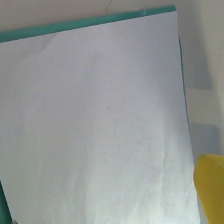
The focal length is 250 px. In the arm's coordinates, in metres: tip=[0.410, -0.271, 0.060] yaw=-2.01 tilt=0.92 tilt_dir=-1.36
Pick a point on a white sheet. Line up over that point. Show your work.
White sheet: at (85, 127)
Going straight down, the gripper lands at: (27, 151)
Error right in the image ≈ 0.041 m
Error up in the image ≈ 0.007 m
Image right, in the arm's axes = (cos(yaw), sin(yaw)) = (cos(-2.01), sin(-2.01)) = (-0.425, -0.905)
Image up, in the arm's axes = (-sin(yaw), cos(yaw)) = (0.905, -0.425)
Move = error right × image right + error up × image up = 0.041 × (-0.425, -0.905) + 0.007 × (0.905, -0.425) = (-0.011, -0.040) m
New position = tip + move = (0.410, -0.271) + (-0.011, -0.040) = (0.399, -0.311) m
Distance to move = √((-0.011)² + (-0.040)²) = 0.041 m
Lined up before the move (within 0.02 m)? 0.041 ≥ 0.02, so no
